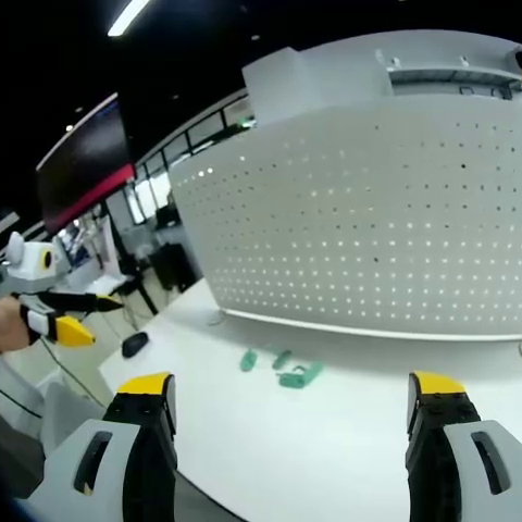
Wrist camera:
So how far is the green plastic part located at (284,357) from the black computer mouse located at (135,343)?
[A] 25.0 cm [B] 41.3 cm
B
